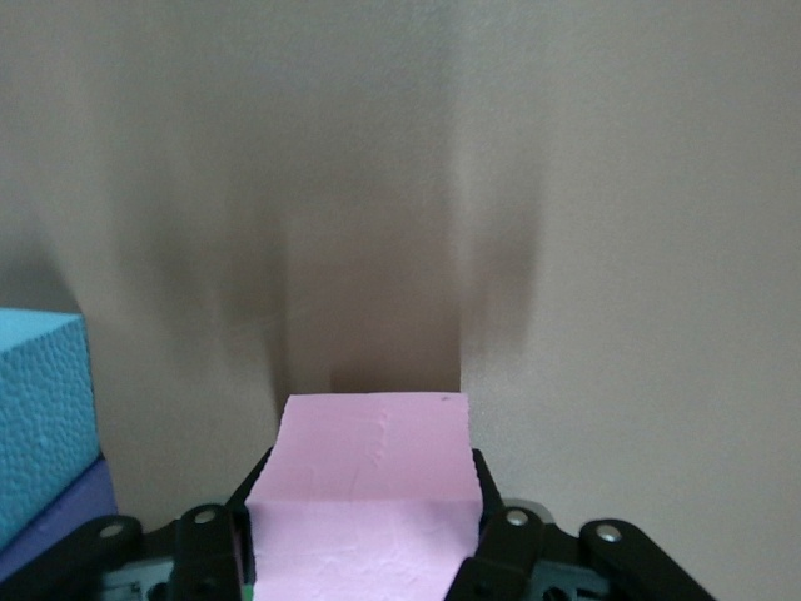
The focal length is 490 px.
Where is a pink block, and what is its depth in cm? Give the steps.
Position in the image: (366, 497)
Edge pixels: (249, 497), (479, 497)
Size in pixels = 479 − 249 = 230 px
Actual size ≈ 5.8 cm
Depth = focal length × actual size ÷ size in pixels = 490 × 5.8 ÷ 230 = 12.4 cm
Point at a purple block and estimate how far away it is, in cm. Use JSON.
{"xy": [88, 500], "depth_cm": 17.9}
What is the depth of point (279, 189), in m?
0.161
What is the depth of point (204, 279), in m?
0.169
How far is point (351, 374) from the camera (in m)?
0.179
